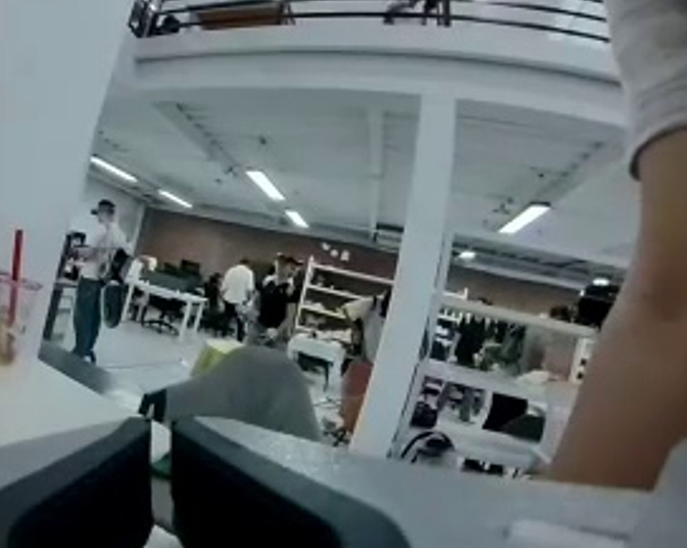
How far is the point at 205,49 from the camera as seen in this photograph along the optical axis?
260.9 centimetres

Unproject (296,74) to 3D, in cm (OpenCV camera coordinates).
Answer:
(-24.8, -143.1, 260.4)

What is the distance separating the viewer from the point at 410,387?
2.487 m

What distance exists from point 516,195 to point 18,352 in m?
4.671

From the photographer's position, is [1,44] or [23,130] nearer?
[1,44]

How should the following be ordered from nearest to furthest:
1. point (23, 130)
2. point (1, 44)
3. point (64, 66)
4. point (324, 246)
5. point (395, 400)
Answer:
point (1, 44) → point (23, 130) → point (64, 66) → point (395, 400) → point (324, 246)

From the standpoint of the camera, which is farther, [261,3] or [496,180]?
[496,180]

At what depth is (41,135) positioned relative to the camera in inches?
21.06

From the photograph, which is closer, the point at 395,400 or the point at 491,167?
the point at 395,400

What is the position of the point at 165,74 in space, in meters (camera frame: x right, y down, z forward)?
(-1.361, -1.701, 2.698)

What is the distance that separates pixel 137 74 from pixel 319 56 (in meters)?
1.611

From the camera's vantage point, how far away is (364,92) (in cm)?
258.3

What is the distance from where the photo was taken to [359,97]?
2.673m

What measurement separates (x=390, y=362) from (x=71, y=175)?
2085 millimetres

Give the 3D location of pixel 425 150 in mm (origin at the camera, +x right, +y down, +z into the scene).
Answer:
(532, -740, 2450)

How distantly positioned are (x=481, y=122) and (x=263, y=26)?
5.821 feet

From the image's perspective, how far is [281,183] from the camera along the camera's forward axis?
457.2 centimetres

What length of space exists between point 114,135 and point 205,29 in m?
1.630

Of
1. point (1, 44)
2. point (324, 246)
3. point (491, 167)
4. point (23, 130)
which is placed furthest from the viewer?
point (324, 246)

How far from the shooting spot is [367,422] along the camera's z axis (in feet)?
7.894

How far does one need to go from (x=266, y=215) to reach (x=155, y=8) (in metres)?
2.987

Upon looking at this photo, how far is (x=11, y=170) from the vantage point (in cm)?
47.7

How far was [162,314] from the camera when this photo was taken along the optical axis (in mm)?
4711
